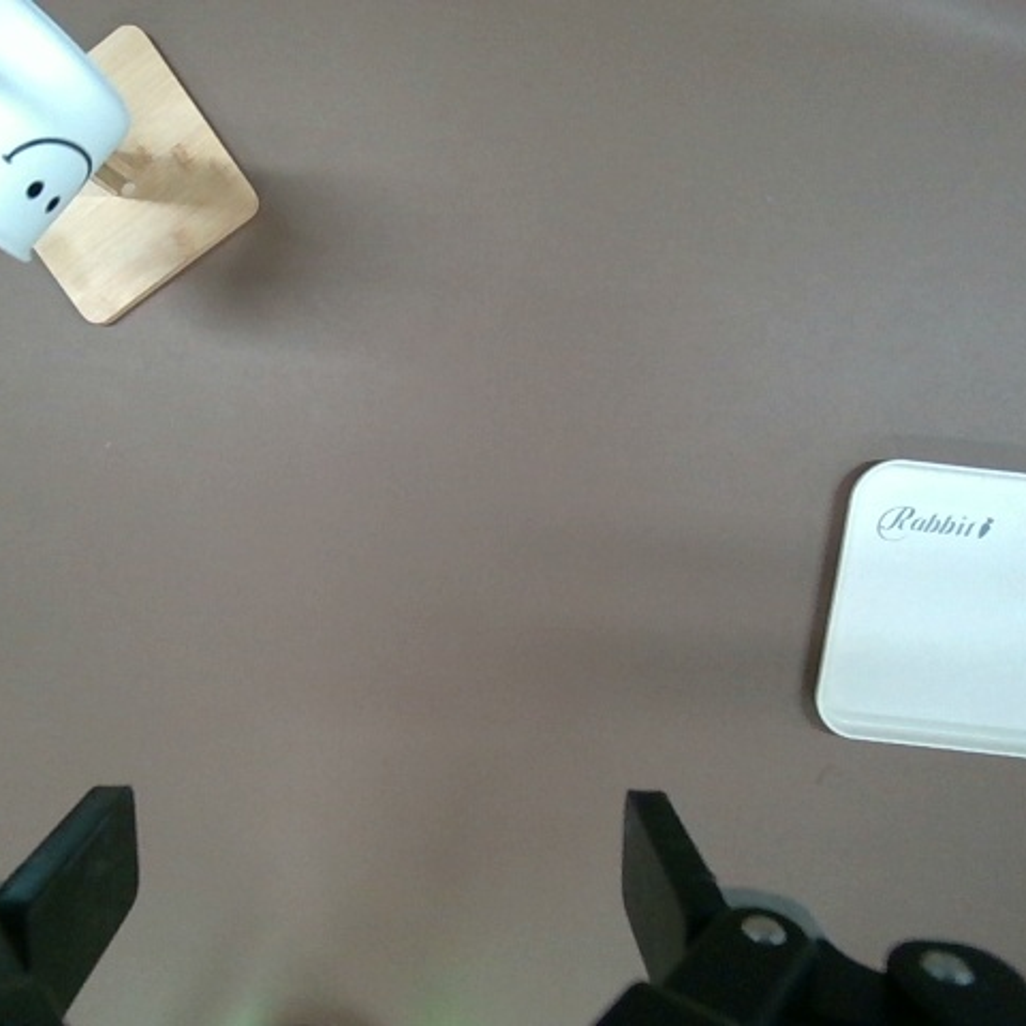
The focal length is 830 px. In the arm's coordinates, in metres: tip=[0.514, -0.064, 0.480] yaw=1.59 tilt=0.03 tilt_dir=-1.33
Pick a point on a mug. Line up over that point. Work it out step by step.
Mug: pixel (5, 140)
Spot straight below the gripper: (436, 543)
Gap right in the image ≈ -0.172 m
Gap up in the image ≈ 0.210 m
Image right, in the arm's axes = (cos(yaw), sin(yaw)) = (cos(1.59), sin(1.59)) = (-0.019, 1.000)
Image up, in the arm's axes = (-sin(yaw), cos(yaw)) = (-1.000, -0.019)
Move = gap right * image right + gap up * image up = -0.172 * (-0.019, 1.000) + 0.210 * (-1.000, -0.019) = (-0.207, -0.176) m
Goal = tip + move = (0.514, -0.064) + (-0.207, -0.176) = (0.307, -0.240) m
Length of the move = sqrt((-0.207)^2 + (-0.176)^2) = 0.272 m
Lined up to begin with (within 0.02 m)? 0.272 >= 0.02, so no
